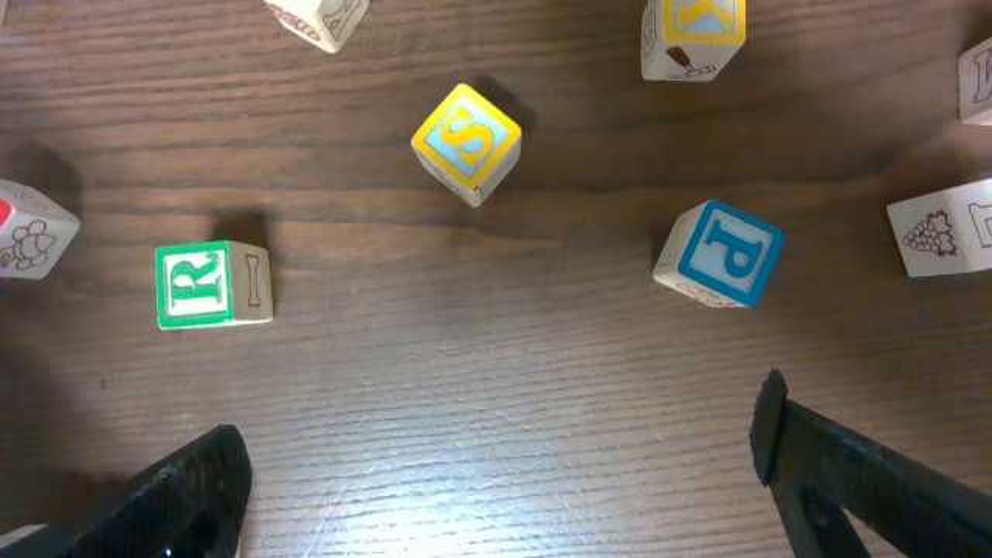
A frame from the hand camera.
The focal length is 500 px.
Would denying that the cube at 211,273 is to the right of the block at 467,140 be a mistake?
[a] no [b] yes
[a]
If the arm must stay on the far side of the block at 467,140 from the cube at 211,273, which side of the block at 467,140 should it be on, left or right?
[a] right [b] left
[a]
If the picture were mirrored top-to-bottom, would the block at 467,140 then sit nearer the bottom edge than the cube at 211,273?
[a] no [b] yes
[b]
